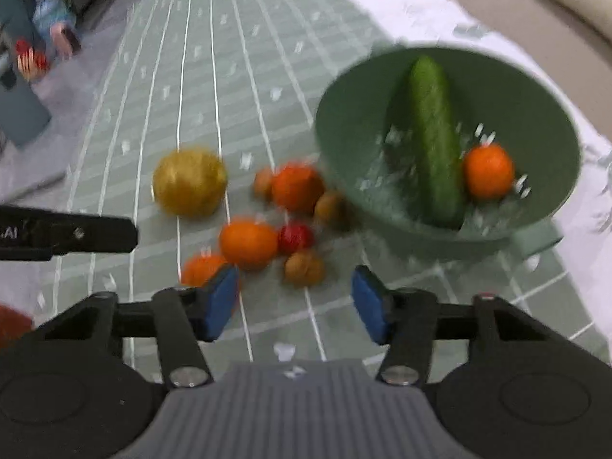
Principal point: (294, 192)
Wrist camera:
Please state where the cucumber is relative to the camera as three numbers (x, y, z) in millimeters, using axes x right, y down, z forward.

(106, -30, 257)

